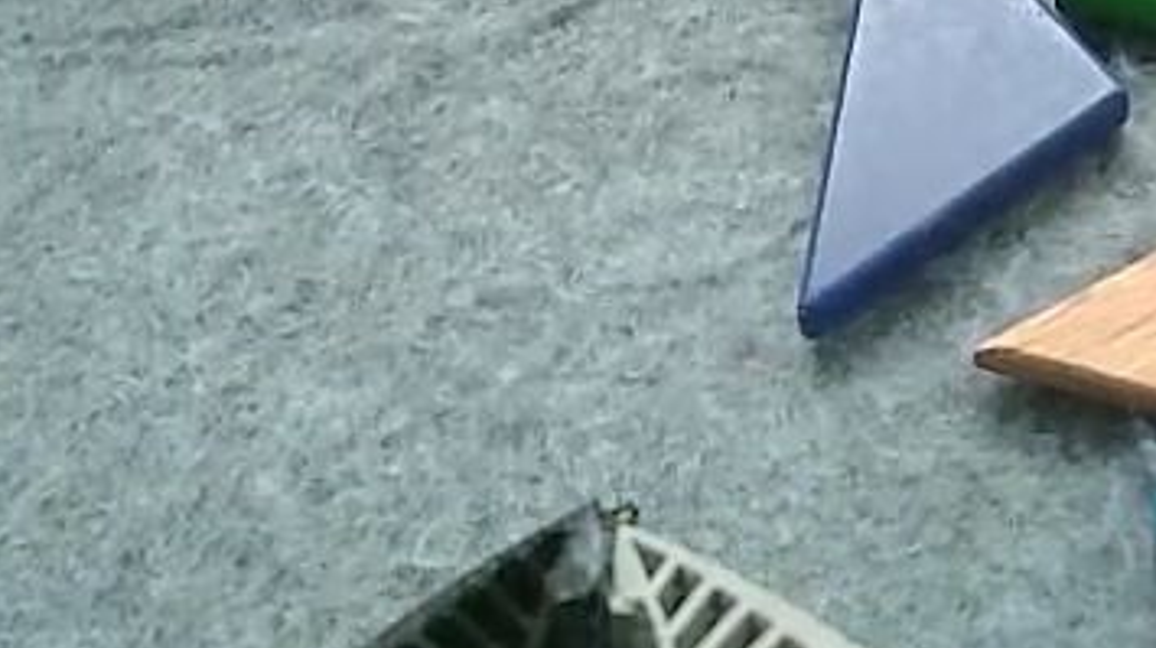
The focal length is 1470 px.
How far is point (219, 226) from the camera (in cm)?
20.4
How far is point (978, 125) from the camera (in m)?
0.170
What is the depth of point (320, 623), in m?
0.180
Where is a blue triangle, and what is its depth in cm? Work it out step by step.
Position in the image: (968, 99)
Edge pixels: (841, 92), (1100, 141)
Size in pixels = √((1100 − 841)² + (141 − 92)²) = 264 px
Physical size ≈ 3.1 cm
Depth = focal length × physical size ÷ size in pixels = 1470 × 3.1 ÷ 264 = 17.3 cm
